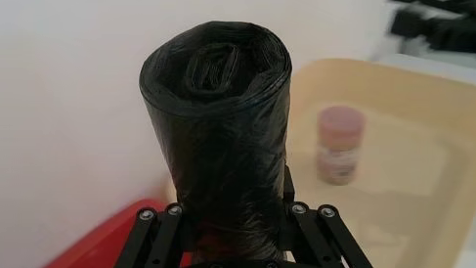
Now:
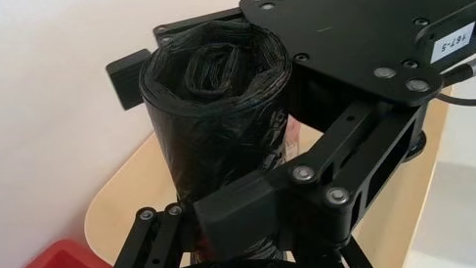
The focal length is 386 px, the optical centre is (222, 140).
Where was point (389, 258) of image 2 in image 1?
[440, 258]
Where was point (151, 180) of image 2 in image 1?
hidden
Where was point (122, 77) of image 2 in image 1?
moved
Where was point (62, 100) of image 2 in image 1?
hidden
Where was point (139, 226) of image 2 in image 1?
on the gripper
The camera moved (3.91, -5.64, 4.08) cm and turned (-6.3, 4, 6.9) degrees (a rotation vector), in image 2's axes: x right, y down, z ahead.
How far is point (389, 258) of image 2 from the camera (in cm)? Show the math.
Match in image 1: (440, 258)
Lens distortion: small
Without the rotation = (440, 258) rotated by (6.3, -4, -6.9) degrees = (411, 186)
Shift in y = 186 - 258 = -72 px
Pixels from centre = 186 - 140 = 46 px
Depth = (focal length * move down - pixels from centre * move ahead) / shift = (386 * (-5.64) - 46 * 4.08) / (-72) = (-2177.04 - 187.68) / (-72) = -2364.72 / (-72) = 32.8 cm
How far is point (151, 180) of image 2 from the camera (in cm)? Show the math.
Match in image 1: hidden, so can't triangulate
Depth by eye ~ 39.8 cm
